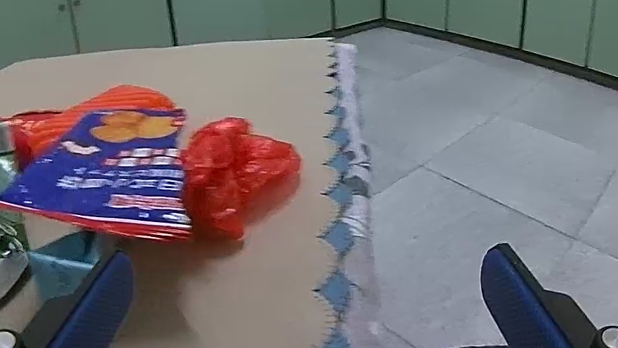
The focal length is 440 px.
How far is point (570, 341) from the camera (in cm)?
6.6
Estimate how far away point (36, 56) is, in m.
1.44
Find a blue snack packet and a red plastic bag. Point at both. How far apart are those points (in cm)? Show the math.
Blue snack packet: at (112, 174), depth: about 19.1 cm
Red plastic bag: at (226, 161), depth: about 22.7 cm
Difference in the image plane: about 5.0 cm
Depth difference = 22.7 - 19.1 = 3.6 cm
Distance = sqrt(difference in the image plane^2 + depth difference^2) = sqrt(5.0^2 + 3.6^2) = 6.2 cm
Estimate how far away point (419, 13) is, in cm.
240.6
